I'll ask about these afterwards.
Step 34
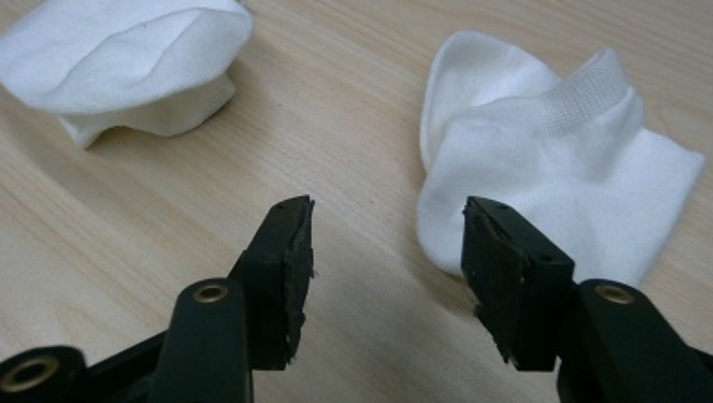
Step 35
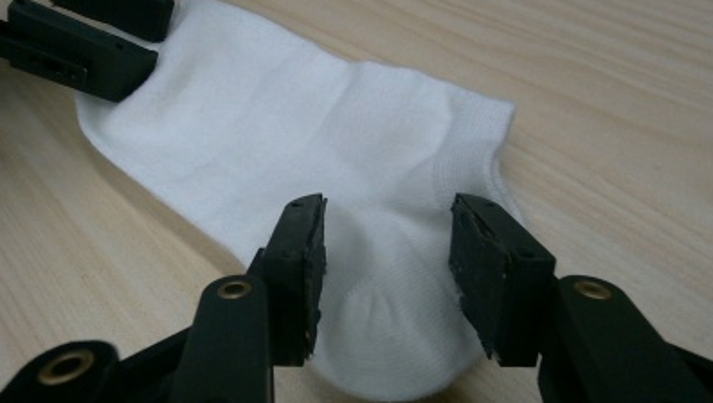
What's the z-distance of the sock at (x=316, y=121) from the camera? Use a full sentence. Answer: The camera is separated from the sock at (x=316, y=121) by 0.127 m.
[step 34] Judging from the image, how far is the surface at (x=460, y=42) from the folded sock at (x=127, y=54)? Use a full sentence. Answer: The folded sock at (x=127, y=54) lies at a distance from the surface at (x=460, y=42) of about 0.112 m.
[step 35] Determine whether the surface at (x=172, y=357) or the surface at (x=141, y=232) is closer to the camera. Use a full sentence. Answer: Between the surface at (x=172, y=357) and the surface at (x=141, y=232), the lens is nearest to the surface at (x=172, y=357).
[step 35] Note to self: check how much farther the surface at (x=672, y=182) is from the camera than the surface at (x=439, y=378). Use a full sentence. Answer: Measured from the camera, the surface at (x=672, y=182) sits behind the surface at (x=439, y=378) by 0.035 m.
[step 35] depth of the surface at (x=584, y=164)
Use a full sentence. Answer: Judging by eye, the surface at (x=584, y=164) is 0.127 m from the camera.
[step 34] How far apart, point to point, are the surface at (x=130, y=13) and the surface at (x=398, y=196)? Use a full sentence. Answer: The 3D distance between the surface at (x=130, y=13) and the surface at (x=398, y=196) comes to 0.120 m.
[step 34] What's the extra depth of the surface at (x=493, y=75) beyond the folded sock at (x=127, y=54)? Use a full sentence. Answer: The camera's distance to the surface at (x=493, y=75) is greater than its distance to the folded sock at (x=127, y=54) by 0.035 m.
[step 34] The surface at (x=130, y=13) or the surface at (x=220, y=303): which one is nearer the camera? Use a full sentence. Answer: Between the surface at (x=130, y=13) and the surface at (x=220, y=303), the one closer to the camera is the surface at (x=220, y=303).
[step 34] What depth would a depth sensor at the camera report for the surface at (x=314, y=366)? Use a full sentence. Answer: The surface at (x=314, y=366) is at a depth of 0.113 m.
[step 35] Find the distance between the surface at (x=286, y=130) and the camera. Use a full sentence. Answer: The estimated depth of the surface at (x=286, y=130) from the camera is 0.127 m.
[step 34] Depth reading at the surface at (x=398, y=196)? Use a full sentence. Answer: From where the picture was taken, the surface at (x=398, y=196) is about 0.141 m away.
